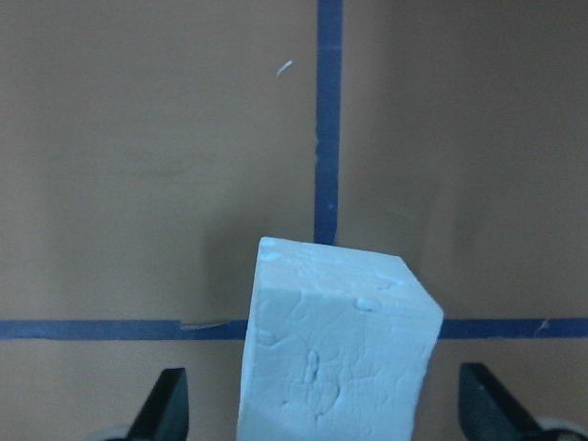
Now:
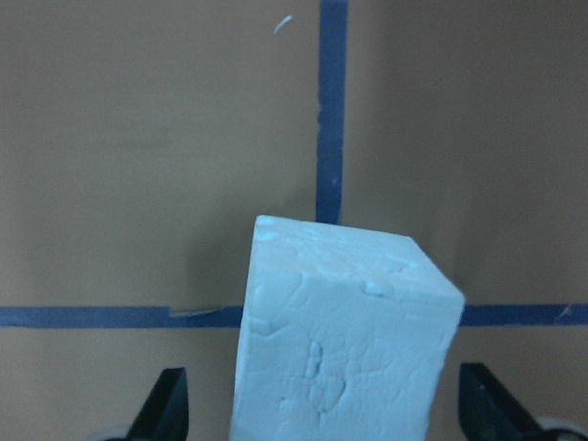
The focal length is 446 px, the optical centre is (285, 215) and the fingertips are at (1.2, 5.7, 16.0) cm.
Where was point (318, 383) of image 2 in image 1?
[315, 388]
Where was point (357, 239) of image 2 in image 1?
[351, 259]
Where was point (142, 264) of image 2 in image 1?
[156, 281]
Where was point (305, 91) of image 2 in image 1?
[304, 127]
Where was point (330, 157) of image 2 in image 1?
[327, 184]
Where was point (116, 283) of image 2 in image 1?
[132, 298]
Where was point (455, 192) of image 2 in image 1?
[440, 216]
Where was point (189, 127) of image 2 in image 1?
[200, 158]
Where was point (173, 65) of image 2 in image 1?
[187, 104]
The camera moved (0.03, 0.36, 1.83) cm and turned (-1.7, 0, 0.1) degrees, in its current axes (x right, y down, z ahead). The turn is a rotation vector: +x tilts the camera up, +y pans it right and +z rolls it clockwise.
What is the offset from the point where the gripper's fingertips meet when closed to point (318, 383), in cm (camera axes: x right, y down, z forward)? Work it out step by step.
Same point in image 1: (315, 388)
Lens distortion: small
With the camera's turn undone = (315, 388) rotated by (1.7, 0, -0.1) degrees = (315, 373)
Shift in y = 373 − 383 = -10 px
Pixels from centre = 373 − 215 = 158 px
Depth = (focal length × move down − pixels from centre × move ahead) / shift = (446 × 0.36 − 158 × 1.83) / (-10) = (160.56 − 289.14) / (-10) = -128.58 / (-10) = 12.9 cm
Right of the camera = (x − centre x) × depth / focal length = (318 − 285) × 12.9 / 446 = 1.0 cm
Down from the camera = (y − centre y) × depth / focal length = (383 − 215) × 12.9 / 446 = 4.9 cm
Offset = (right, down, depth) − fingertips = (1.0, 4.9, 12.9) − (1.2, 5.7, 16.0) = (-0.2, -0.8, -3.1) cm
If I closed now, would that point be between the fingertips? maybe
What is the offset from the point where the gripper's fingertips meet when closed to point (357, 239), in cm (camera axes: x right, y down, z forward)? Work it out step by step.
Same point in image 1: (351, 259)
Lens distortion: small
With the camera's turn undone = (351, 259) rotated by (1.7, 0, -0.1) degrees = (351, 246)
Shift in y = 246 − 239 = 7 px, too small to triangulate
Estimated depth ≈ 15.9 cm
Right of the camera = (x − centre x) × depth / focal length = (357 − 285) × 15.9 / 446 = 2.6 cm
Down from the camera = (y − centre y) × depth / focal length = (239 − 215) × 15.9 / 446 = 0.9 cm
Offset = (right, down, depth) − fingertips = (2.6, 0.9, 15.9) − (1.2, 5.7, 16.0) = (1.4, -4.8, -0.1) cm
If I closed now, would that point be between the fingertips? no
